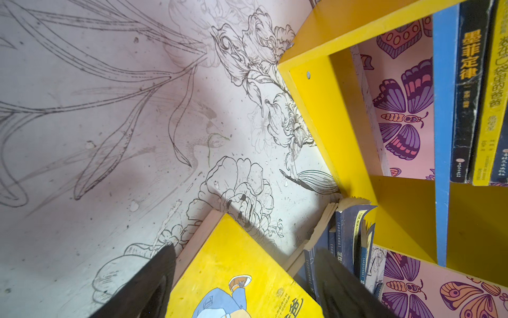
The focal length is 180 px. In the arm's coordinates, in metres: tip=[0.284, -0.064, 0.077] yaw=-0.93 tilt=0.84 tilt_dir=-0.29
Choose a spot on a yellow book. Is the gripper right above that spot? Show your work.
Yellow book: pixel (233, 283)
Spot straight below the gripper: (184, 222)
Offset right in the picture ≈ 0.034 m
Offset up in the picture ≈ -0.053 m
Picture right, in the arm's axes = (cos(yaw), sin(yaw)) = (cos(-0.93), sin(-0.93)) = (0.598, -0.802)
Picture up, in the arm's axes = (-sin(yaw), cos(yaw)) = (0.802, 0.598)
Move = offset right * picture right + offset up * picture up = 0.034 * (0.598, -0.802) + (-0.053) * (0.802, 0.598) = (-0.022, -0.059) m
Target = tip + move = (0.284, -0.064) + (-0.022, -0.059) = (0.262, -0.123) m
Length of the move = sqrt((-0.022)^2 + (-0.059)^2) = 0.063 m
Lined up (within 0.02 m)? 0.063 >= 0.02, so no
